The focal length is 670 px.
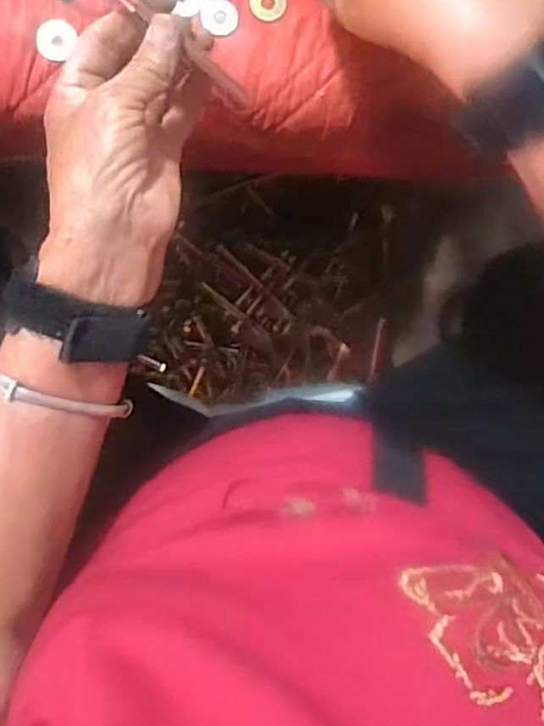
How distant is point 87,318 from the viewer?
29.6 cm

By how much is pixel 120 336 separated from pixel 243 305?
422 mm

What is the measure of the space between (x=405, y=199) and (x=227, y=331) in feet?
0.93

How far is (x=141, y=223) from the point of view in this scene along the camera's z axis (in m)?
0.30

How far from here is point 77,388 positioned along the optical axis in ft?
1.02

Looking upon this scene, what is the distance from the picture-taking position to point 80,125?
0.945 feet

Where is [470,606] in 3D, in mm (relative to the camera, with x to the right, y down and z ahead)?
(76, 91, 282)

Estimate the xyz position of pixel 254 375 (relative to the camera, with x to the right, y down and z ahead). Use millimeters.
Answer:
(-22, 9, 773)

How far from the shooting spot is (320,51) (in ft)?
1.25

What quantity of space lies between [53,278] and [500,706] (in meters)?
0.23

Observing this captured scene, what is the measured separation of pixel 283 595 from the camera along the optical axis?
28.9cm

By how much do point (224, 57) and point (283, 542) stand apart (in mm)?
266

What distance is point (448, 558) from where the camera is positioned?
0.31m

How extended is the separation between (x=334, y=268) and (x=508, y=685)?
1.819ft

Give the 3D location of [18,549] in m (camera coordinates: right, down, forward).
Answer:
(-0.115, 0.081, 0.313)

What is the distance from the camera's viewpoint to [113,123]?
28.6 cm

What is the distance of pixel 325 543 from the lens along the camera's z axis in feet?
1.07
